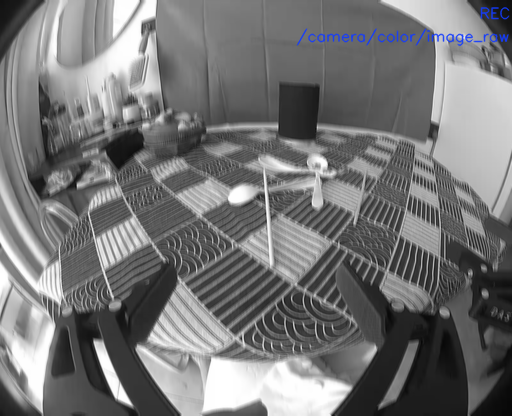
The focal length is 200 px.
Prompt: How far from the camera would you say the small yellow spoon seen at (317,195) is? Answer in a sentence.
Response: The camera is 0.274 meters from the small yellow spoon seen at (317,195).

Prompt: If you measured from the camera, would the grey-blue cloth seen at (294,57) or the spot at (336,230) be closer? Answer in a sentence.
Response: I'd say the spot at (336,230).

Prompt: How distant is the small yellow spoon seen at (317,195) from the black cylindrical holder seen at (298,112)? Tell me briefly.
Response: Somewhere around 0.271 meters.

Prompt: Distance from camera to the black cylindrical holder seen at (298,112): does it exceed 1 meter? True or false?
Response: false

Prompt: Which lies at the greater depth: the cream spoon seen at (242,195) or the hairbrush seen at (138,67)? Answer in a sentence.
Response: My answer is the hairbrush.

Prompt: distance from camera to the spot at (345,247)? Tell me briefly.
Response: 0.205 meters or so.

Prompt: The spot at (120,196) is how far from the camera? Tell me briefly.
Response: Roughly 0.294 meters.

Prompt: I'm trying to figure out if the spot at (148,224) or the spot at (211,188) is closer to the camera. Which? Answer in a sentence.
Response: The spot at (148,224) is the nearer one.

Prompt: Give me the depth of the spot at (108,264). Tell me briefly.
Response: Somewhere near 0.179 meters.

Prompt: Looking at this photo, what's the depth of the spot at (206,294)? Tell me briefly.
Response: Maybe 0.163 meters.

